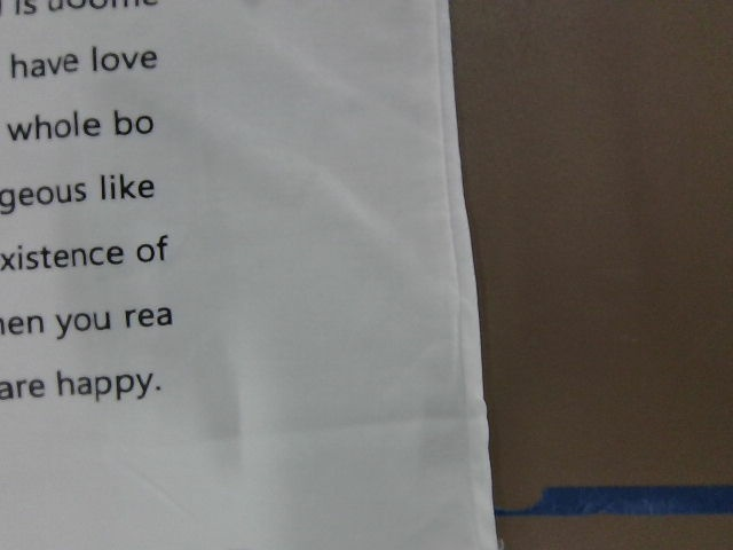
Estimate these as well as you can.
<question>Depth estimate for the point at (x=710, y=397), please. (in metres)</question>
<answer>Approx. 0.184 m</answer>
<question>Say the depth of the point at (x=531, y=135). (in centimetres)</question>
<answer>Approx. 18.5 cm</answer>
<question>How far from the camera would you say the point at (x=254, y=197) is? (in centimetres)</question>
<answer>Approx. 18.4 cm</answer>
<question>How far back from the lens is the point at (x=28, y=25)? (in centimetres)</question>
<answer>Approx. 18.5 cm</answer>
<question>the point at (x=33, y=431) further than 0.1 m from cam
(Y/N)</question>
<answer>Y</answer>
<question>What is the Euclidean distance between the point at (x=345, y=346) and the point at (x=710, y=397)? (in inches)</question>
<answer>Approx. 5.0 in</answer>
